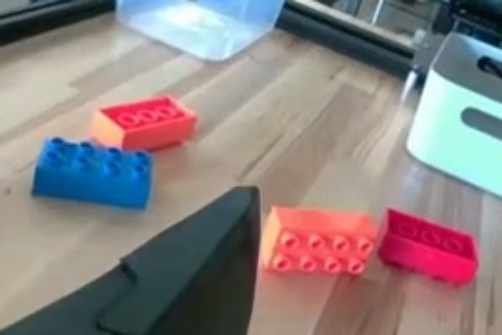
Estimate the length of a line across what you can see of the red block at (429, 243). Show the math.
Actual size ~ 3.7 cm
Endpoints: (420, 273), (437, 222)
Size in pixels = sqrt((437 - 420)**2 + (273 - 222)**2) = 54 px
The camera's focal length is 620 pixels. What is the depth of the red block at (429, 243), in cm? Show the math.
Distance from the camera = focal length * actual size / size in pixels = 620 * 3.7 / 54 = 42.5 cm
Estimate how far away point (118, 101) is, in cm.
47.3
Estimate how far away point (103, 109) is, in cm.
41.5
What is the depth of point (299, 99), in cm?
59.2
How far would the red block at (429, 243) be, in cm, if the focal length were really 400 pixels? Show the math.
Distance from the camera = focal length * actual size / size in pixels = 400 * 3.7 / 54 = 27.4 cm
